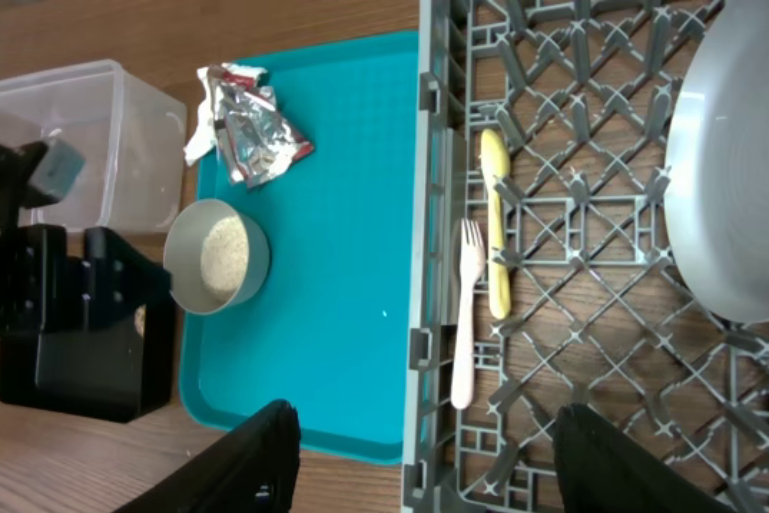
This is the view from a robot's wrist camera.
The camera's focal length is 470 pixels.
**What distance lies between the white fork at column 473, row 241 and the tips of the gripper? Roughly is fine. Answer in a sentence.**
From the fingertips, the distance to the white fork comes to 30 cm.

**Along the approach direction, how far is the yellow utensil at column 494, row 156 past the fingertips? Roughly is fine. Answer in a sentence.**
Measured along the approach axis, the fingertips are short of the yellow utensil by 31 cm.

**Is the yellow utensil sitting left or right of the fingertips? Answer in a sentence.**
In this image, the yellow utensil sits on the gripper's right.

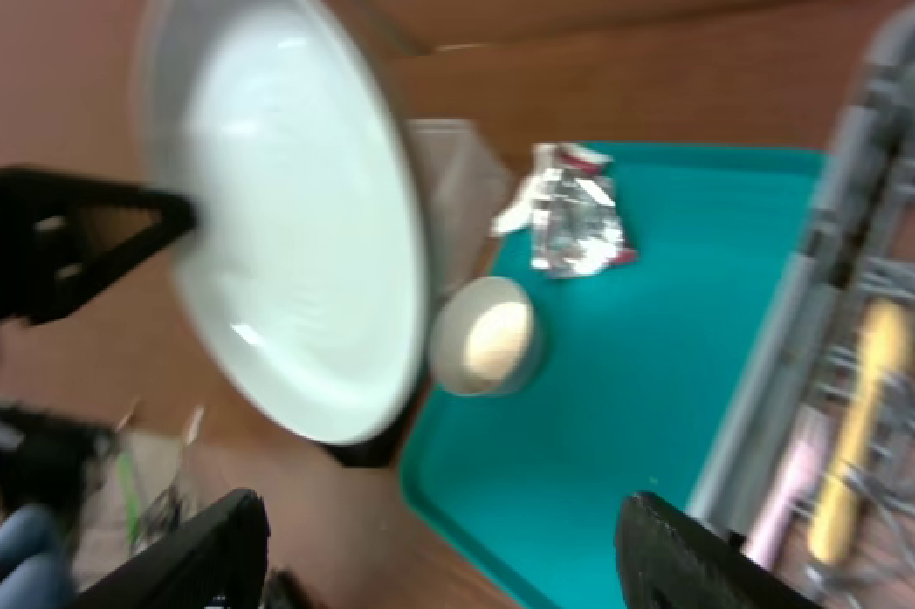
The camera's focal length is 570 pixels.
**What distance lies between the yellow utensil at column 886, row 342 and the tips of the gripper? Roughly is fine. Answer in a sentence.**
From the fingertips, the distance to the yellow utensil comes to 35 cm.

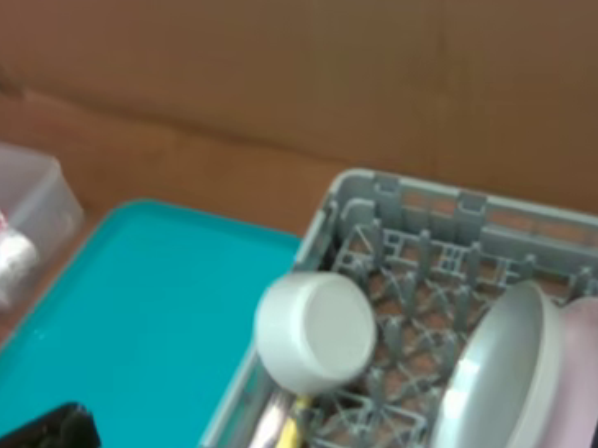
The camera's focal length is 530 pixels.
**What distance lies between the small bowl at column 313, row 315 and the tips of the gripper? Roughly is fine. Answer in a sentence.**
From the fingertips, the distance to the small bowl at column 313, row 315 comes to 37 cm.

